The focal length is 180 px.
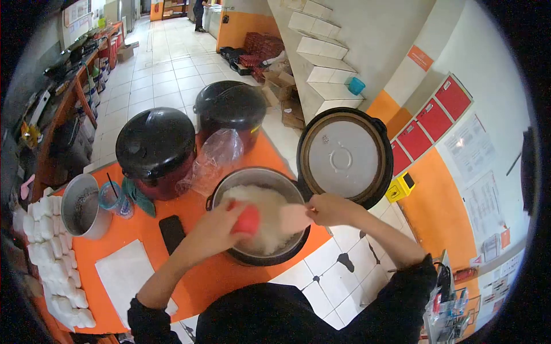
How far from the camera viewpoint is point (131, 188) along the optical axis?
478 mm

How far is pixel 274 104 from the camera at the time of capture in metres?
2.188

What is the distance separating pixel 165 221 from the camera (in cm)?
51.3

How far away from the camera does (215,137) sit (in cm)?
53.1

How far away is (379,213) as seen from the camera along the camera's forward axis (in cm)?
226.8

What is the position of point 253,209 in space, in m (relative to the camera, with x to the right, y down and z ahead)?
(-0.026, 0.081, 0.370)

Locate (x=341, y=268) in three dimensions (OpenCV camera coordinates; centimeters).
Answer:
(73.3, 94.1, 140.9)

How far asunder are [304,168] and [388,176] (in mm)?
233

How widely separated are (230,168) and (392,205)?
8.131 ft

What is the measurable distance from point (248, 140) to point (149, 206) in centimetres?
42.9

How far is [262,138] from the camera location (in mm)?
819

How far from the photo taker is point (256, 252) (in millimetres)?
389

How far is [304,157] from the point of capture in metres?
0.486

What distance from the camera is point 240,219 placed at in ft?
1.090

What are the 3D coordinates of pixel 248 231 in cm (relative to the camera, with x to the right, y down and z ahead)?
(-3.5, 12.1, 33.9)

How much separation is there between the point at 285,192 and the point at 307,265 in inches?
45.43
